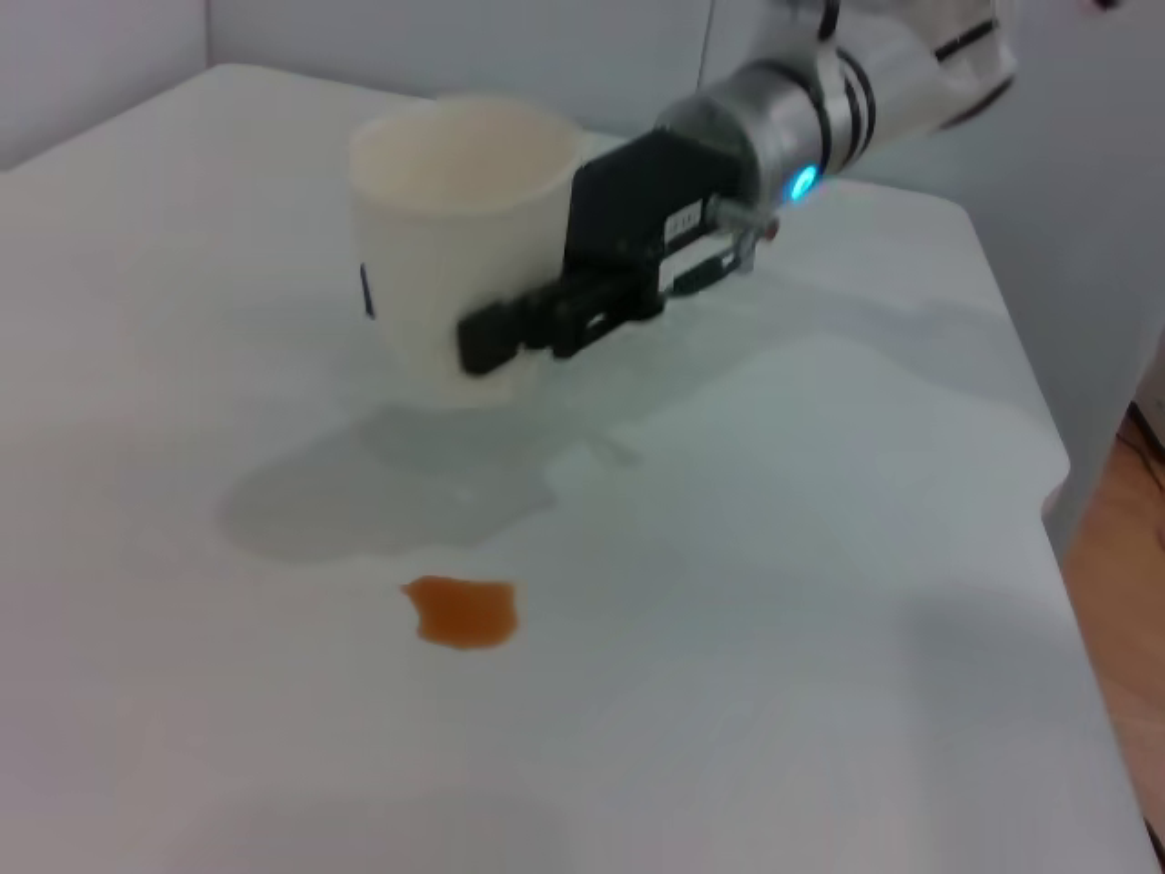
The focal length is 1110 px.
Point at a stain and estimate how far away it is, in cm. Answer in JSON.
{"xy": [466, 614], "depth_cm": 37.7}
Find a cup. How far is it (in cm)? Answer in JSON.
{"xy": [430, 237], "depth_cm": 32.3}
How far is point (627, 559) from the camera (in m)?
0.416
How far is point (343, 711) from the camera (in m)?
0.333
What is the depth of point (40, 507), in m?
0.393
